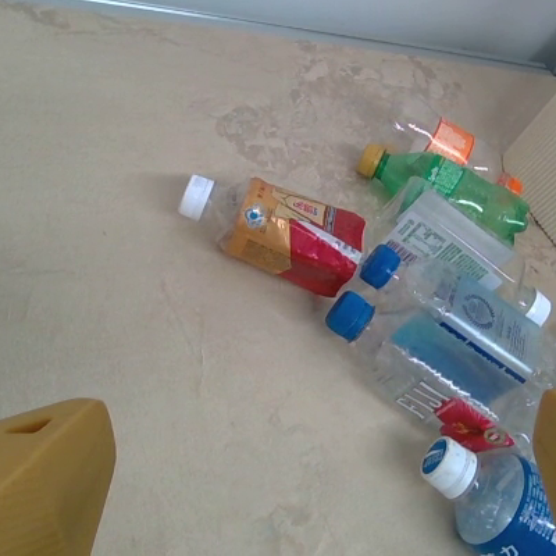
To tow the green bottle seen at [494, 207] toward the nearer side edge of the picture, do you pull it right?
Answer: yes
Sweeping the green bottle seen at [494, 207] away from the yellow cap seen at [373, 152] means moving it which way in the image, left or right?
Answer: right
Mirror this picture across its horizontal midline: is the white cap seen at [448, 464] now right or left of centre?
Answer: right
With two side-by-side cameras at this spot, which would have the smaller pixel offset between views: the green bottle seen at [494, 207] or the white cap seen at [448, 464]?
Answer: the green bottle
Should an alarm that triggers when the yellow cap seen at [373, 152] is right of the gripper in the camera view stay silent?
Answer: no
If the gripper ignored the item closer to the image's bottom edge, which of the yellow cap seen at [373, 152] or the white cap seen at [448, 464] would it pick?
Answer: the yellow cap
